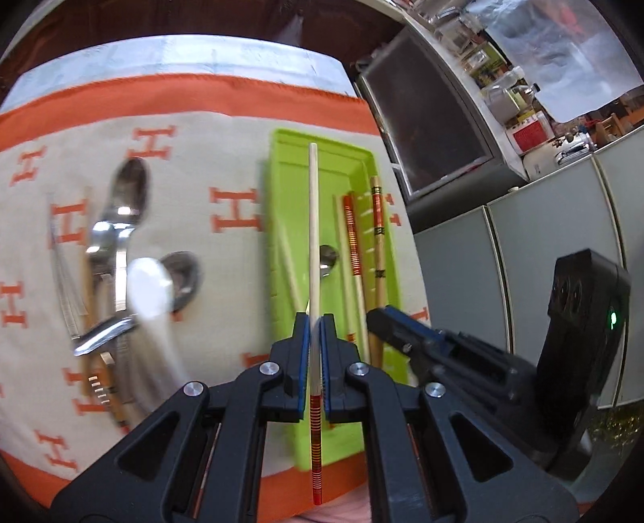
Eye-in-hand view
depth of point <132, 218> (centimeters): 16.4
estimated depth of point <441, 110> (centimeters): 53.1
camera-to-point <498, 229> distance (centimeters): 46.2
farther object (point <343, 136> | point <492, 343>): point <492, 343>
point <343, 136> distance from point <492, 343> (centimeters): 57.0
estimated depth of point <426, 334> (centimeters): 12.6
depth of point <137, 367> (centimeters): 14.2
